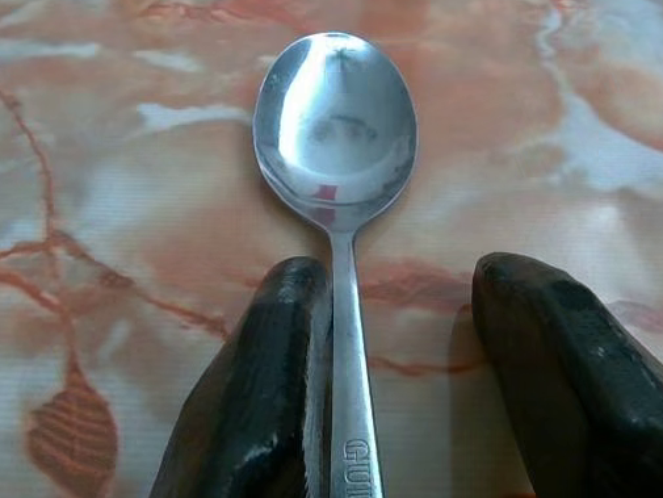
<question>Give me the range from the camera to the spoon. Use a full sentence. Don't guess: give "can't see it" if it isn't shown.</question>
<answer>The camera sees the spoon at a depth of 5.5 inches.</answer>
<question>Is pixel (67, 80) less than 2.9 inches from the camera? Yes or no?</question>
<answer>no</answer>
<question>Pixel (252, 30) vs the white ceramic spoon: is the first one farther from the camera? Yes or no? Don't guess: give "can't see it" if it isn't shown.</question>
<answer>can't see it</answer>
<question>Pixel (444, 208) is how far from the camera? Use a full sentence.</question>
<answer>From where the picture was taken, pixel (444, 208) is about 4.8 inches away.</answer>
